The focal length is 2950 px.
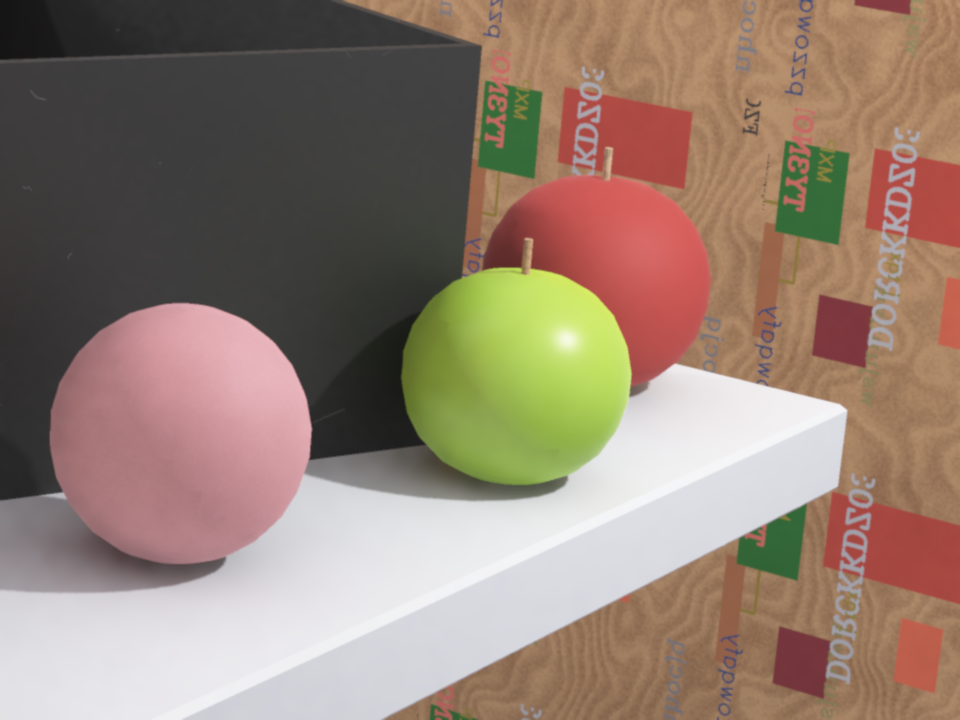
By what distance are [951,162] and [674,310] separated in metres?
0.414

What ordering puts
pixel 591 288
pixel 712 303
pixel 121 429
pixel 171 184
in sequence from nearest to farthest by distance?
1. pixel 121 429
2. pixel 171 184
3. pixel 591 288
4. pixel 712 303

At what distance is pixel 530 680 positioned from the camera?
1.473 m

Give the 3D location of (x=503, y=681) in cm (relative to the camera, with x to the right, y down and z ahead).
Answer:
(1.2, 16.2, 148.2)

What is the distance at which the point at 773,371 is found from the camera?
1.366m

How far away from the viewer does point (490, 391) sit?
814 millimetres

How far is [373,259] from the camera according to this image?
846 millimetres

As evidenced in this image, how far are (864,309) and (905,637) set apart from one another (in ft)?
0.503

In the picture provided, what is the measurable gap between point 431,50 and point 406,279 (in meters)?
0.067

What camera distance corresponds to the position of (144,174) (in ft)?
2.605

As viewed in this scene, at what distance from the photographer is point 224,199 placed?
811 millimetres

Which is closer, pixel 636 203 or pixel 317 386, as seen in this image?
pixel 317 386

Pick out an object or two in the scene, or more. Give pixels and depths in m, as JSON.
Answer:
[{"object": "ball", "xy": [180, 434], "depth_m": 0.723}]

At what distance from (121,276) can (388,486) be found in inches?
3.91

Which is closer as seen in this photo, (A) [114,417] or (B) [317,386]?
(A) [114,417]

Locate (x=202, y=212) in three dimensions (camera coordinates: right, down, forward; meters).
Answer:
(-0.076, -0.040, 0.808)

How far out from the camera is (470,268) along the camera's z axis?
4.744 ft

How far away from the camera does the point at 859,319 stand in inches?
52.65
